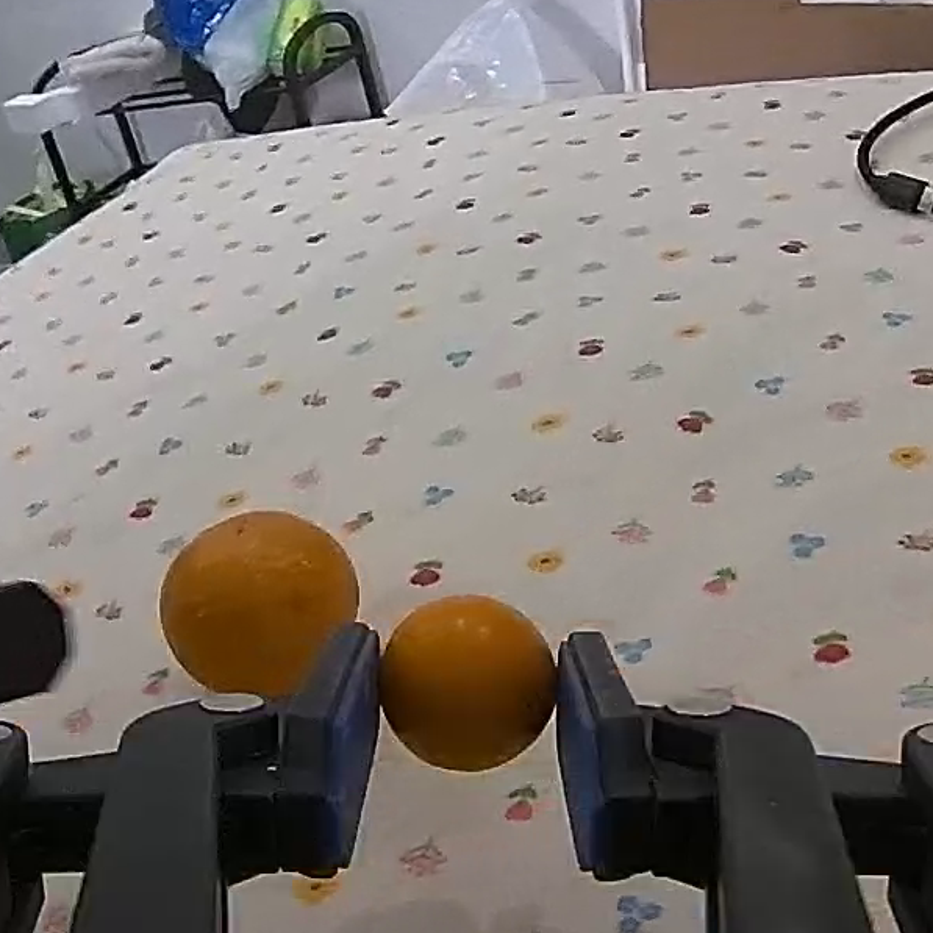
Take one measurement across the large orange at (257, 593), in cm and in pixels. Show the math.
True size ≈ 3.8 cm
Edge pixels: (192, 677), (313, 524)
Apparent size = sqrt((313 - 192)^2 + (677 - 524)^2) = 195 px
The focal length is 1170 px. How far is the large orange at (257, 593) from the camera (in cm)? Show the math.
Distance = focal length * true size / apparent size = 1170 * 3.8 / 195 = 22.8 cm
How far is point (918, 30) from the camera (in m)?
1.468
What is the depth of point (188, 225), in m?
0.472
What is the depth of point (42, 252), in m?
0.488
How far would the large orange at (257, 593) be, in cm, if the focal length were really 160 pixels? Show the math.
Distance = focal length * true size / apparent size = 160 * 3.8 / 195 = 3.1 cm
